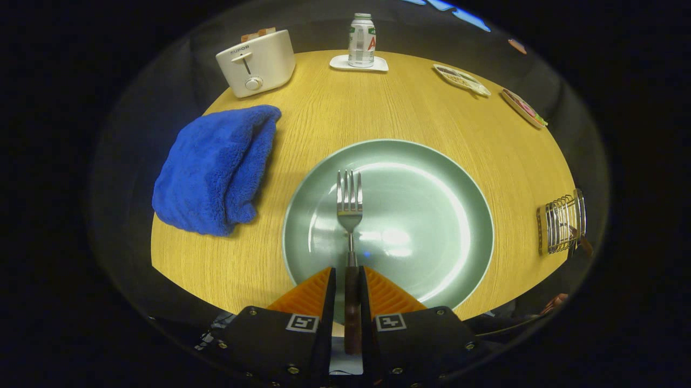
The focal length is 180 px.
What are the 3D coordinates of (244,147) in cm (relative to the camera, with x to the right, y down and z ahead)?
(-9.3, -5.5, 13.1)

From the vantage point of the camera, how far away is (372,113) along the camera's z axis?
0.711 feet

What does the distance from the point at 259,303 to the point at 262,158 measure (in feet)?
0.53

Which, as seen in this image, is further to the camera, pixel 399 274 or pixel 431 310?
pixel 399 274

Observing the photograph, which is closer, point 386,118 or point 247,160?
point 247,160

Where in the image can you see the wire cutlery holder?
(561,223)

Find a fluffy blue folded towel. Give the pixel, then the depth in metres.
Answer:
[213,167], 0.112 metres

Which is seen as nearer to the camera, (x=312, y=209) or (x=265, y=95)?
(x=312, y=209)

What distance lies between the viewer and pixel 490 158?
0.20 meters

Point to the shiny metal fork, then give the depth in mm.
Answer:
(350, 202), 157 mm

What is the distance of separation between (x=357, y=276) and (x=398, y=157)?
132mm

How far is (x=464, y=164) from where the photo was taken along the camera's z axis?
18.9 centimetres

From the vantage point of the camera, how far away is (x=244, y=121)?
128 mm

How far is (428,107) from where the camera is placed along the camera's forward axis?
9.08 inches

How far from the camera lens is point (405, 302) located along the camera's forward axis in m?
0.08

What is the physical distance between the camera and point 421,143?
19.9 centimetres

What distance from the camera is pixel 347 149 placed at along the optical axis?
0.15m

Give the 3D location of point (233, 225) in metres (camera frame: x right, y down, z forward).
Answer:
(-0.110, 0.027, 0.141)

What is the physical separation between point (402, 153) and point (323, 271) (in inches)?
5.64

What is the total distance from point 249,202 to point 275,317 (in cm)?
11.9

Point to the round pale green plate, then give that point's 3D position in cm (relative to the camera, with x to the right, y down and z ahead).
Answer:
(458, 215), at (10.9, 1.7, 15.3)
